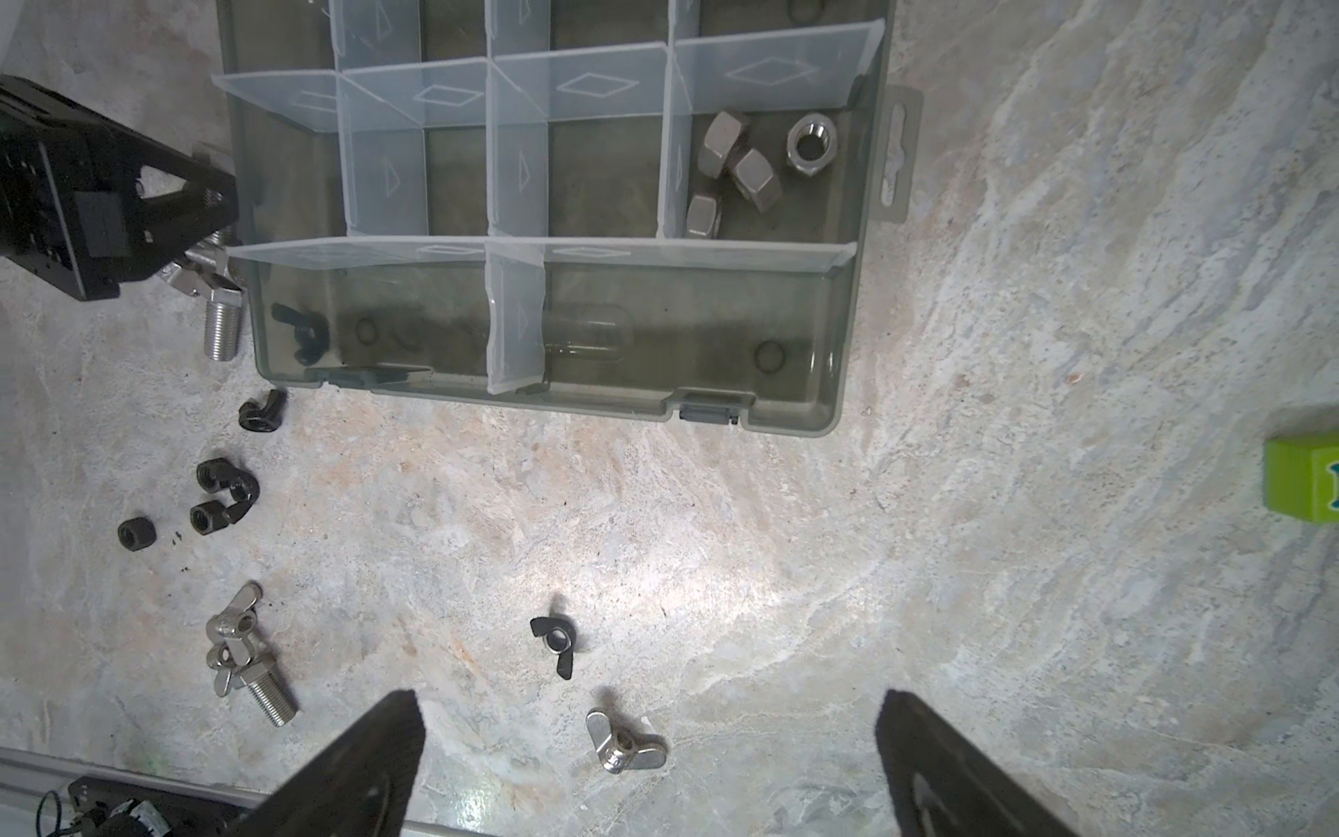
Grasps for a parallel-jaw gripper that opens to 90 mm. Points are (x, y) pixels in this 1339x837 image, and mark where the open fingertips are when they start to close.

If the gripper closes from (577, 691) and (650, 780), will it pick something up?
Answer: No

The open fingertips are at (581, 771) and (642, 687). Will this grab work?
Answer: Yes

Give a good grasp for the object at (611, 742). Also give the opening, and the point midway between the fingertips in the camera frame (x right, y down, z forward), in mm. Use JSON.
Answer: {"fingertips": [[594, 760], [637, 715]], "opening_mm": 47, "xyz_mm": [-20, 170, 296]}

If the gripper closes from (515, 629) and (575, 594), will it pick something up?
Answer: Yes

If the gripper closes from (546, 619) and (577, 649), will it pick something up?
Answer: No

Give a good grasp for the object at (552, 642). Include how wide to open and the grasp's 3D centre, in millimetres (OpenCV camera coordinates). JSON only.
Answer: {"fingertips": [[513, 598], [608, 673]], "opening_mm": 73, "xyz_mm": [-53, 107, 291]}

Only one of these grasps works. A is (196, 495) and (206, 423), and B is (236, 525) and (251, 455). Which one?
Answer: B

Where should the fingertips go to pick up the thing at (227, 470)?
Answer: [[221, 505], [243, 458]]

